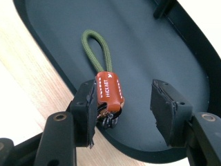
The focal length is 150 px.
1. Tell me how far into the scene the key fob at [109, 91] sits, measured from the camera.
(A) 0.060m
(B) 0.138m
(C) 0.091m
(B) 0.138m
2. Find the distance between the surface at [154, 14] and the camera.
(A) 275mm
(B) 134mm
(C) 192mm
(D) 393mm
(C) 192mm
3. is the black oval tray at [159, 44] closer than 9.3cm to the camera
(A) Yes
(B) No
(B) No
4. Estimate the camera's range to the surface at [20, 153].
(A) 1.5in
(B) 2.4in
(B) 2.4in
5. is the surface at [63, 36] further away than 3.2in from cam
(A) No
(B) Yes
(B) Yes
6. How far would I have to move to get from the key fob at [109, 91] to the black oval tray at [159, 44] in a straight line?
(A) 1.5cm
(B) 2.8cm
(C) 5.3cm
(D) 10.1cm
(D) 10.1cm
